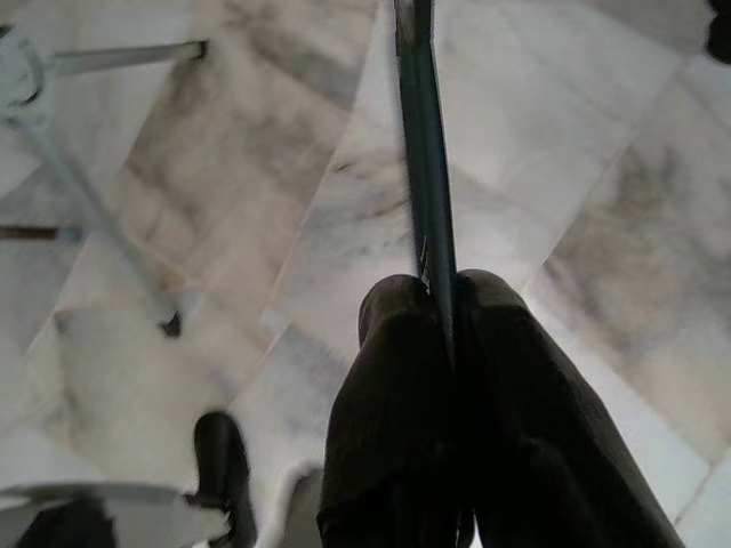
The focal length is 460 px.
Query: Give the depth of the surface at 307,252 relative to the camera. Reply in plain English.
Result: The range from the camera to the surface at 307,252 is 70.4 cm.
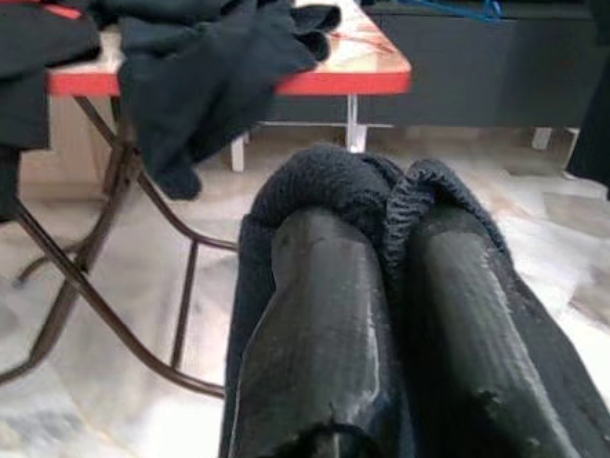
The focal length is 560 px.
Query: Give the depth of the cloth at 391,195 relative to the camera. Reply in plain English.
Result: The range from the camera to the cloth at 391,195 is 8.2 cm.
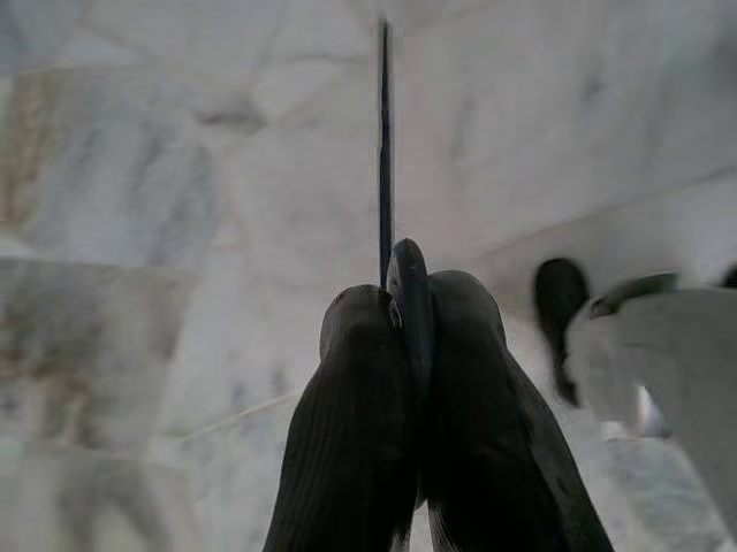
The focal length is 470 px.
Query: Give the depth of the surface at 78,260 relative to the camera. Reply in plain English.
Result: The range from the camera to the surface at 78,260 is 81.5 cm.
